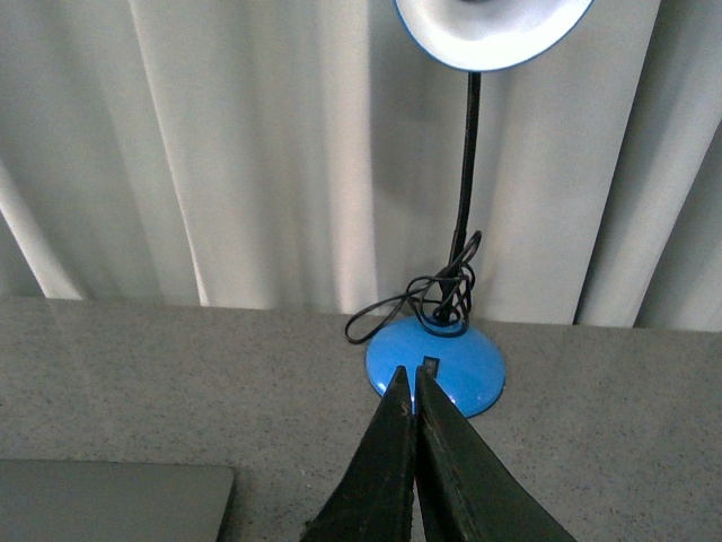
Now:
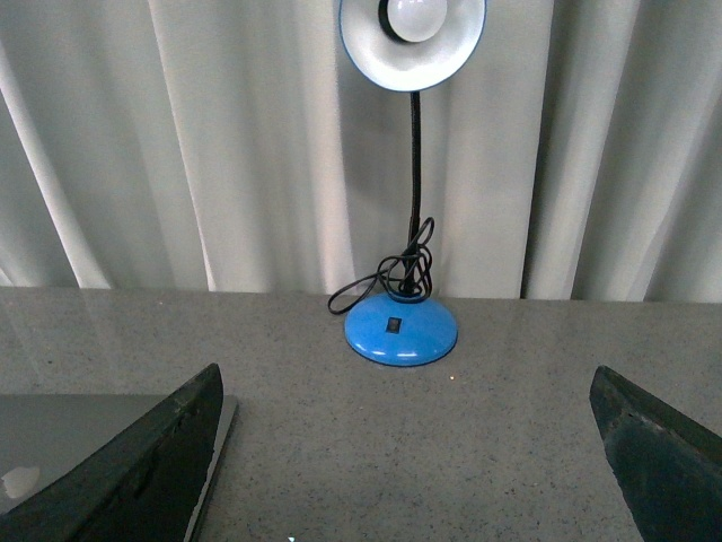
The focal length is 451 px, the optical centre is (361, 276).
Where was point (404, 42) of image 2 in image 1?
[473, 0]
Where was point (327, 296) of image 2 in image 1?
[344, 317]
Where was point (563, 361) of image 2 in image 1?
[639, 416]
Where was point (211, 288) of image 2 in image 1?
[203, 302]
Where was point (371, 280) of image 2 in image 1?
[398, 301]
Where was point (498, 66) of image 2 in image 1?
[584, 36]
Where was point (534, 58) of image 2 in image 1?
[636, 26]
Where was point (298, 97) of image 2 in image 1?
[314, 72]
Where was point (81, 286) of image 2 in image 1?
[47, 295]
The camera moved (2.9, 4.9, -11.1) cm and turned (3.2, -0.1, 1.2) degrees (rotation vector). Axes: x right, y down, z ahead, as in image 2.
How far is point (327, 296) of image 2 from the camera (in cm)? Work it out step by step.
Match in image 1: (344, 317)
Lens distortion: small
Corrected for the turn = (344, 317) rotated by (-3.2, 0.1, -1.2) degrees = (346, 343)
Disparity in y = 343 - 296 = 47 px
Pixels from centre = 343 - 276 = 67 px
Depth = (focal length × move down - pixels from centre × move ahead) / disparity = (451 × 4.9 - 67 × (-11.1)) / 47 = (2209.9 - (-743.7)) / 47 = 2953.6 / 47 = 62.8 cm
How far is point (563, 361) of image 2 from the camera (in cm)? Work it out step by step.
Match in image 1: (639, 416)
Lens distortion: small
Corrected for the turn = (639, 416) rotated by (-3.2, 0.1, -1.2) degrees = (649, 438)
Disparity in x = 649 - 563 = 86 px
Pixels from centre = 649 - 361 = 288 px
Depth = (focal length × move right - pixels from centre × move ahead) / disparity = (451 × 2.9 - 288 × (-11.1)) / 86 = (1307.9 - (-3196.8)) / 86 = 4504.7 / 86 = 52.4 cm
